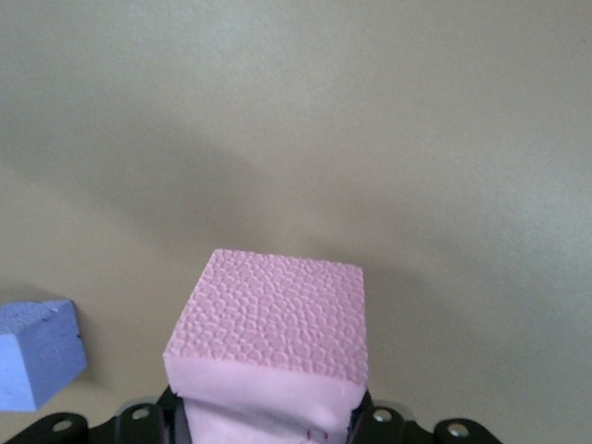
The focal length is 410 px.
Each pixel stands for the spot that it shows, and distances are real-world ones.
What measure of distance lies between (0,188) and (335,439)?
0.313 m

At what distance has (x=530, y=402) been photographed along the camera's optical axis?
29.7 cm

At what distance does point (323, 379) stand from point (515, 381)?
0.823 feet

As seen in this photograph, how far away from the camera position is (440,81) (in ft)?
0.838

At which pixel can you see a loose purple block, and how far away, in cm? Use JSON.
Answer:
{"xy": [22, 355], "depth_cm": 27.2}

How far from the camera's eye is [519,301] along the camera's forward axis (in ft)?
0.922

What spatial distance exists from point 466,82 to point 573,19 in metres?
0.066

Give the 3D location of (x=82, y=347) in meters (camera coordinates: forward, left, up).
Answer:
(0.330, 0.176, -0.104)

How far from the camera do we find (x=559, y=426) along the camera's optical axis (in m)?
0.299

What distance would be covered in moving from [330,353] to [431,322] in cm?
19.6

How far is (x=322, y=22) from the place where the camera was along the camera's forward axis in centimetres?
25.6

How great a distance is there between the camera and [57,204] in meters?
0.305

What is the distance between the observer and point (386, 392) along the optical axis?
1.015 feet

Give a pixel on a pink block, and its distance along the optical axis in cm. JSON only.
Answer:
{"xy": [268, 334], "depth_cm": 12.4}

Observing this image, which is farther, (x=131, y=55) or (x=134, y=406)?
(x=131, y=55)

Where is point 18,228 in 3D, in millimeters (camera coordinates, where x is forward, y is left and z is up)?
(313, 215, -5)

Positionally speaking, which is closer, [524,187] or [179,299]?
[524,187]

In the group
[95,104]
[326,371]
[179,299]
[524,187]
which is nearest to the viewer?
[326,371]

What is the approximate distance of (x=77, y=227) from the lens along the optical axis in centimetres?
30.7
